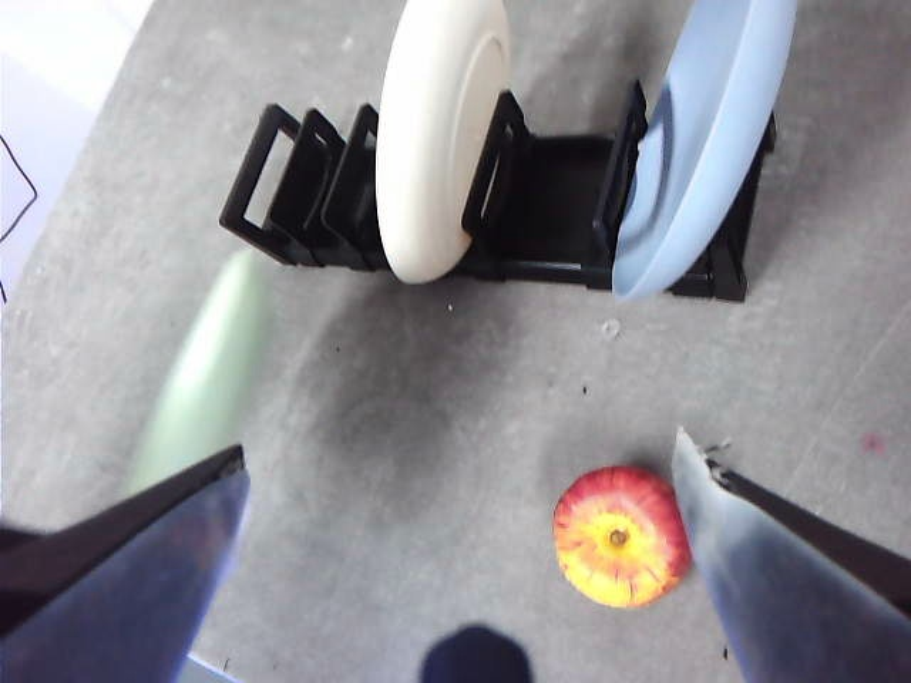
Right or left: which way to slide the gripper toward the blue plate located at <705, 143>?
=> Right.
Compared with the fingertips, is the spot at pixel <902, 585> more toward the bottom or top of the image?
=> Bottom.
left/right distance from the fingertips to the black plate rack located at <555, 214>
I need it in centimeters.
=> 6.4 centimeters right.
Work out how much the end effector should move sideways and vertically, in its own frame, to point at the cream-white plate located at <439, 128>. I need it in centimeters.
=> 1.4 centimeters left, then 5.3 centimeters up.
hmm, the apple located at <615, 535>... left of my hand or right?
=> Right.
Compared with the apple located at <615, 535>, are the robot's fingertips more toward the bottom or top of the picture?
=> Top.
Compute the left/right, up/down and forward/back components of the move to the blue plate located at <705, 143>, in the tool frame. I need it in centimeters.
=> 9.5 centimeters right, then 5.3 centimeters up, then 15.0 centimeters forward.
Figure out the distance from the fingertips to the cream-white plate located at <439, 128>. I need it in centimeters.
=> 25.2 centimeters.
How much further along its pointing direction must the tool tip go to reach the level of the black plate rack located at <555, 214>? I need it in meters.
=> 0.342 meters.
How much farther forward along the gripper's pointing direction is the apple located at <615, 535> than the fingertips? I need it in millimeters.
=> 147 millimeters.
